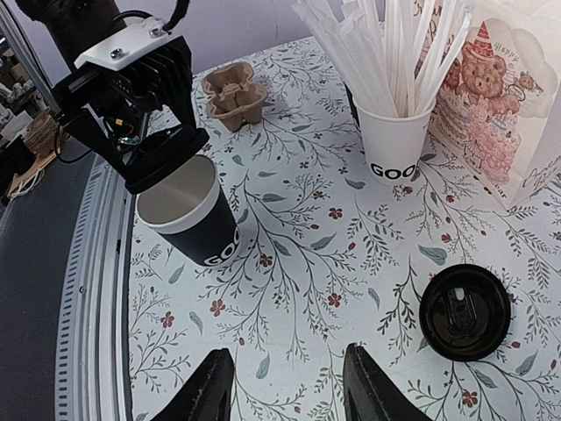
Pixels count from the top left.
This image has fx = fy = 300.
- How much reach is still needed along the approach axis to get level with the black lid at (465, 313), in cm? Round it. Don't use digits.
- ten centimetres
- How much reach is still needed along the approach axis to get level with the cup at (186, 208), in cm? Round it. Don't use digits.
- sixteen centimetres
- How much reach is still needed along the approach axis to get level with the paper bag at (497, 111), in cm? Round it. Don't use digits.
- nineteen centimetres
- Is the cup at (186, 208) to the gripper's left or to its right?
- left
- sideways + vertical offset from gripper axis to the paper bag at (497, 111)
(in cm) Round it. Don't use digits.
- right by twenty-two centimetres and up by eight centimetres
